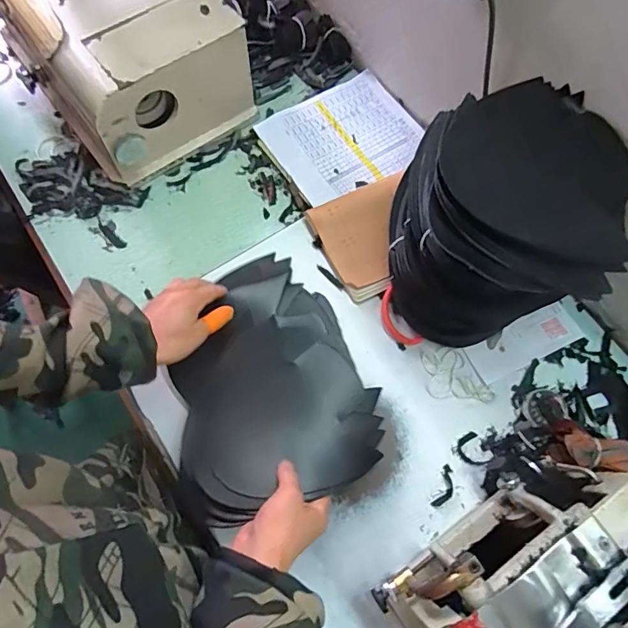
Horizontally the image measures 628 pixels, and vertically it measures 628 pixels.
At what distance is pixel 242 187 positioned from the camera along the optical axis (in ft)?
2.150

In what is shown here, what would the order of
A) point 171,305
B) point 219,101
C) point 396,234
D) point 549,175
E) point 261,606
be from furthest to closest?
point 219,101
point 396,234
point 171,305
point 549,175
point 261,606

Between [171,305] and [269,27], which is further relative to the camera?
[269,27]

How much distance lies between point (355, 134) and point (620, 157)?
0.353 m

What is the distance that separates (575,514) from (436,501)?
0.149 meters

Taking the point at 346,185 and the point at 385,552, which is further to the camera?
the point at 346,185

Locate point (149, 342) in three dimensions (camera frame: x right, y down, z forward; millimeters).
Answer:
(-155, 27, 438)

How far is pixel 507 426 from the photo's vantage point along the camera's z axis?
1.810 feet

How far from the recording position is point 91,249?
61.1 cm

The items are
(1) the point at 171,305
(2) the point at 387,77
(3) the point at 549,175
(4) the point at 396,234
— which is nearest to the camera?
(3) the point at 549,175

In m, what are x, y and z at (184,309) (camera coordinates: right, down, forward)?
(-0.135, -0.004, 0.485)

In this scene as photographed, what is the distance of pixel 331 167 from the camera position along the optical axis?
26.17 inches

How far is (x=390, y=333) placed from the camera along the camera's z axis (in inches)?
22.98

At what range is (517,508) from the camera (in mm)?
491

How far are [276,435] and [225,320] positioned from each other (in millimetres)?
141

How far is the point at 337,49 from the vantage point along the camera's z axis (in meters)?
0.736

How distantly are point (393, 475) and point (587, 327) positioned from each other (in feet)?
1.032

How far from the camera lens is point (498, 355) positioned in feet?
1.896

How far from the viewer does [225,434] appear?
502 millimetres

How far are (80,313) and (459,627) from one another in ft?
1.354

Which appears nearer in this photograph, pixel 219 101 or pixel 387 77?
pixel 219 101

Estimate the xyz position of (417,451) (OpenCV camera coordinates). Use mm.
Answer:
(120, 160, 539)

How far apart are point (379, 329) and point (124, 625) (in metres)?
0.402
